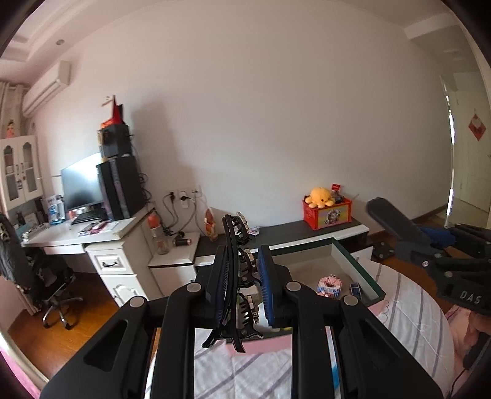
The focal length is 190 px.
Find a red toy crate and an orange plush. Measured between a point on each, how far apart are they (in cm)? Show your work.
Red toy crate: at (338, 214), depth ≈ 120.2 cm
Orange plush: at (319, 198), depth ≈ 118.5 cm
Difference across the image ≈ 19.1 cm
Depth difference = 120.2 - 118.5 = 1.7 cm
Distance = √(difference across the image² + depth difference²) = √(19.1² + 1.7²) = 19.2 cm
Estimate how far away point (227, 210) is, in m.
1.363
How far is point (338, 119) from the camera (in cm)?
123.1
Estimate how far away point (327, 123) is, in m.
1.238
